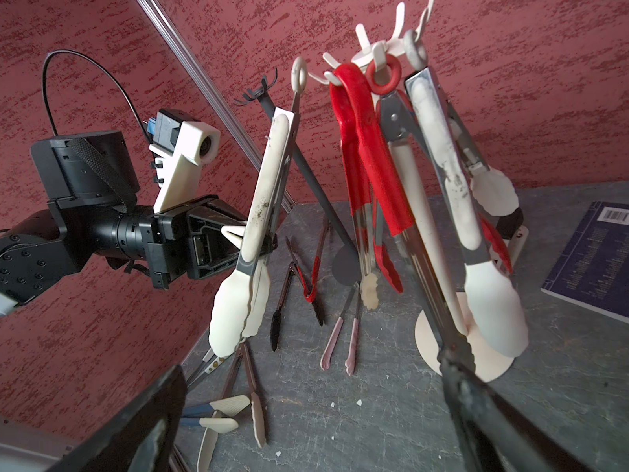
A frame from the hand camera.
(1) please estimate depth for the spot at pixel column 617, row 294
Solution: 0.352 meters
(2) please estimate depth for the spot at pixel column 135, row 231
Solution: 0.259 meters
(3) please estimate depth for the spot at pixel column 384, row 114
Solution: 0.184 meters
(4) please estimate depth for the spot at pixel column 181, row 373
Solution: 0.095 meters
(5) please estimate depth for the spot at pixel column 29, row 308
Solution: 0.572 meters
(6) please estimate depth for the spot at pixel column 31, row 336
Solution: 0.577 meters
